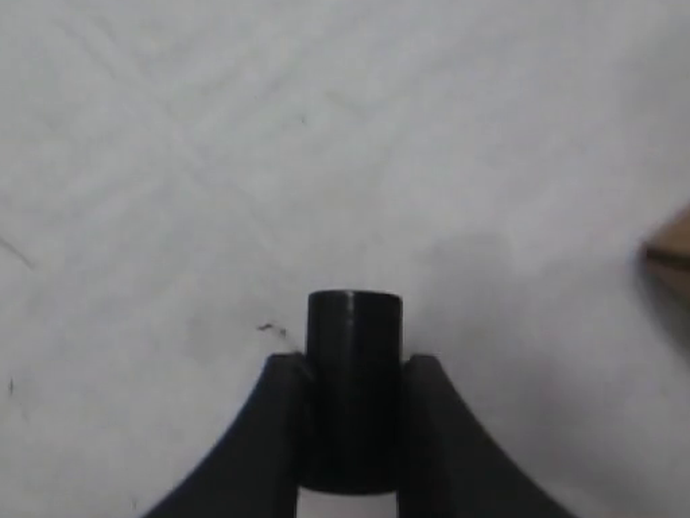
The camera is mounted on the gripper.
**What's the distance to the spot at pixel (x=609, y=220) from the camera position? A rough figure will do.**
15 cm.

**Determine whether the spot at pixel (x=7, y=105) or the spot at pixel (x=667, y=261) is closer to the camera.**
The spot at pixel (x=667, y=261).

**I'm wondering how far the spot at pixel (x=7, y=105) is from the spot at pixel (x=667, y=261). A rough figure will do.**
16 cm.

